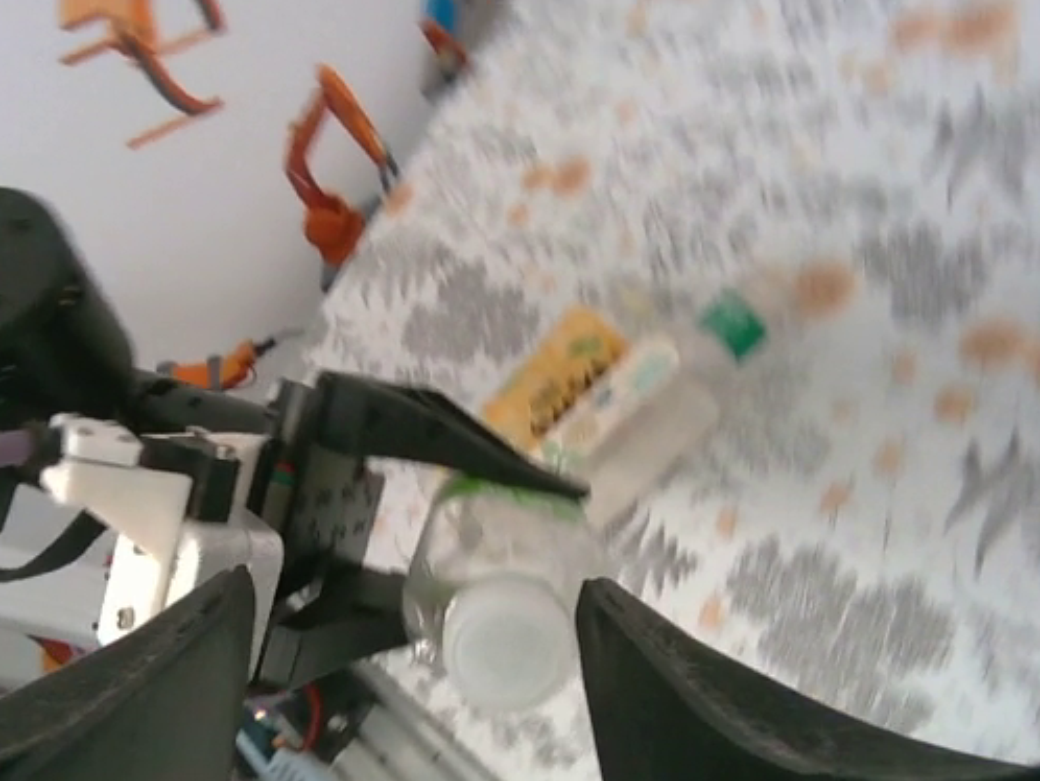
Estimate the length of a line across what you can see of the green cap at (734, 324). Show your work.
True size ≈ 4.0 cm
Endpoints: (712, 302), (757, 348)
Size in pixels = √((757 - 712)² + (348 - 302)²) = 64 px
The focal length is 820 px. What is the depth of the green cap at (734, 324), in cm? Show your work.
Distance from the camera = focal length · true size / size in pixels = 820 · 4.0 / 64 = 51.2 cm
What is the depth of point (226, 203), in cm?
83.9
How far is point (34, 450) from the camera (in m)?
0.178
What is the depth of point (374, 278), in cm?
83.2
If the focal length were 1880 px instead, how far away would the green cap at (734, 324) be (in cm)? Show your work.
Distance from the camera = focal length · true size / size in pixels = 1880 · 4.0 / 64 = 117.5 cm
